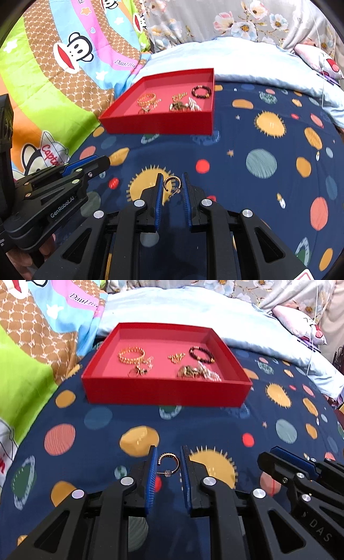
Which is closer: the pale blue pillow seen at [189, 307], the planet-print blanket seen at [104, 437]?
the planet-print blanket
Which is closer: the red tray seen at [165, 392], point [253, 403]?
the red tray seen at [165, 392]
Which is closer: point [257, 497], point [175, 408]?
point [257, 497]
Which is closer: point [113, 314], point [92, 502]?
point [92, 502]
